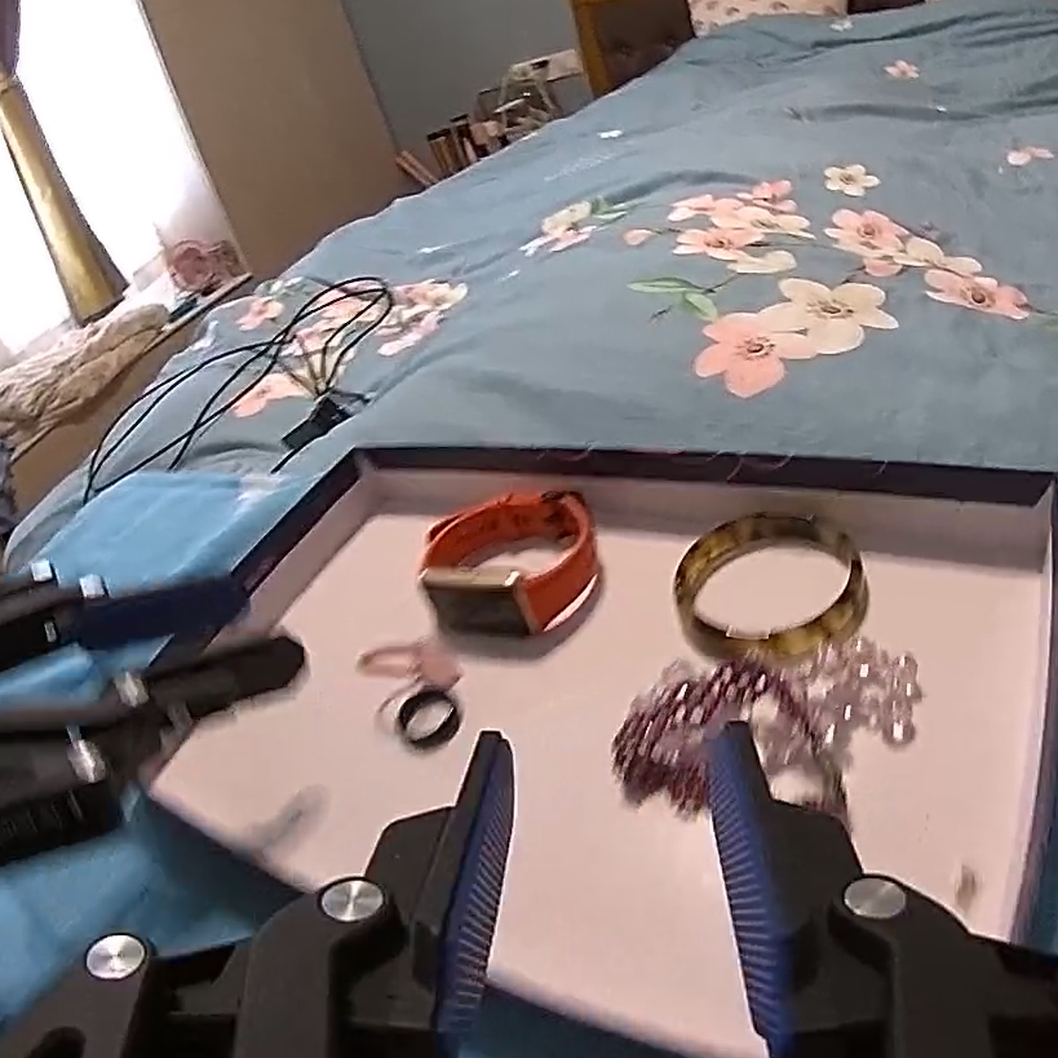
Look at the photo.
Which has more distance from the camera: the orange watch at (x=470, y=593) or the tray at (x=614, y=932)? The orange watch
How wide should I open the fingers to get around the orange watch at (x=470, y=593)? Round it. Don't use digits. Six centimetres
